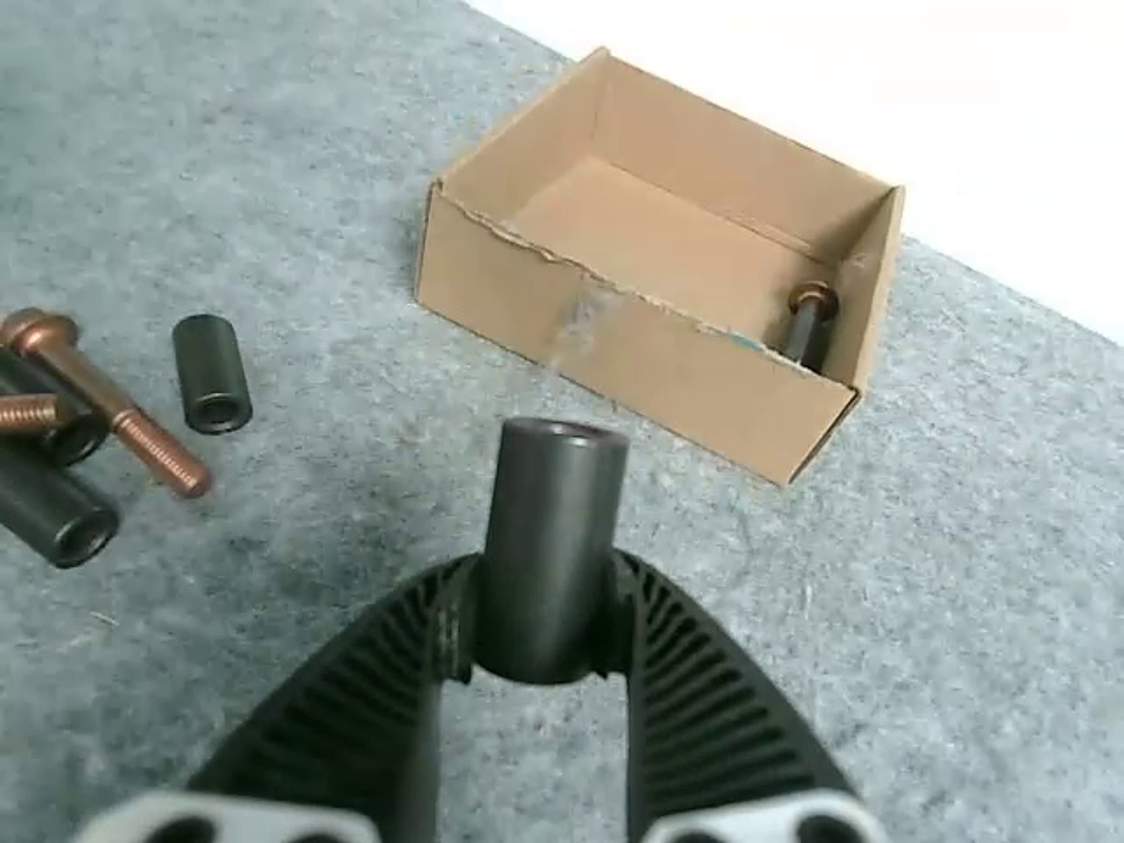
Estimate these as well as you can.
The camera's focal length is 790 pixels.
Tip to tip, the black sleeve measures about 0.04 meters.
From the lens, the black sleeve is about 0.11 meters away.
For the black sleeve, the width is 0.02 meters.
